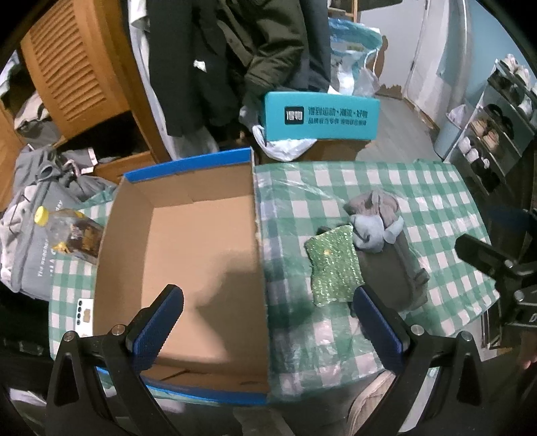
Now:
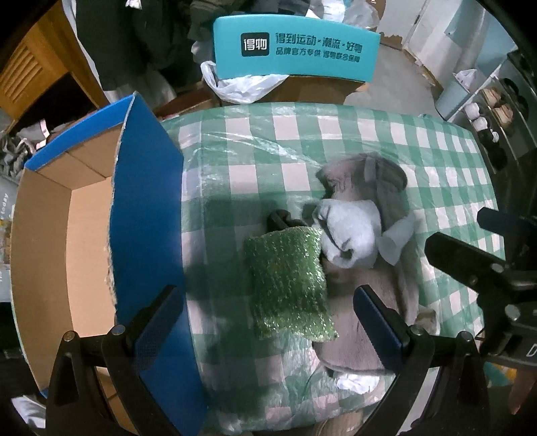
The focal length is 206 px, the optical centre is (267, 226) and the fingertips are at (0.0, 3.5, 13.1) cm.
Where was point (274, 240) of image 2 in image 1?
[326, 235]
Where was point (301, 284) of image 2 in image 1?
[345, 261]
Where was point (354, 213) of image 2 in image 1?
[369, 219]
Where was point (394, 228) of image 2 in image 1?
[391, 226]
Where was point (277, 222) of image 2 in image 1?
[324, 229]
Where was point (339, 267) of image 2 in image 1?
[363, 248]
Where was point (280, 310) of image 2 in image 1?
[331, 281]
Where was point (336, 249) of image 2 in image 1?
[360, 239]
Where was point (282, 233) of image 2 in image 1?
[331, 231]
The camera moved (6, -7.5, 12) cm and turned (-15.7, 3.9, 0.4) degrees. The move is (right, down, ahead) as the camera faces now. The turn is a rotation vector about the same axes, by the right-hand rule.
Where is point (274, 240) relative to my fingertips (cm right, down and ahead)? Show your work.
Match in image 1: (326, 235)
Lens distortion: small
Without the rotation = (326, 235) rotated by (15.7, -3.9, -0.4) degrees = (312, 178)
Disparity in y = 178 - 240 = -62 px
Pixels from centre = 178 - 226 = -48 px
Depth = (focal length × move down - pixels from centre × move ahead) / disparity = (206 × (-7.5) - (-48) × 12) / (-62) = (-1545 - (-576)) / (-62) = -969 / (-62) = 15.6 cm
Right of the camera = (x - centre x) × depth / focal length = (274 - 267) × 15.6 / 206 = 0.5 cm
Down from the camera = (y - centre y) × depth / focal length = (240 - 226) × 15.6 / 206 = 1.1 cm
From the fingertips = (right, down, depth) - fingertips = (0.5, 1.1, 15.6) - (0.0, 3.5, 13.1) = (0.5, -2.4, 2.5) cm
Between the fingers? no
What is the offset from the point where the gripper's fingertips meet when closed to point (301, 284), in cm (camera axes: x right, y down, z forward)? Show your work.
Match in image 1: (345, 261)
Lens distortion: small
Without the rotation = (345, 261) rotated by (15.7, -3.9, -0.4) degrees = (329, 203)
Disparity in y = 203 - 284 = -81 px
Pixels from centre = 203 - 226 = -23 px
Depth = (focal length × move down - pixels from centre × move ahead) / disparity = (206 × (-7.5) - (-23) × 12) / (-81) = (-1545 - (-276)) / (-81) = -1269 / (-81) = 15.7 cm
Right of the camera ≈ 2.7 cm
Down from the camera ≈ 4.6 cm
From the fingertips = (right, down, depth) - fingertips = (2.7, 4.6, 15.7) - (0.0, 3.5, 13.1) = (2.7, 1.1, 2.6) cm
Between the fingers? no
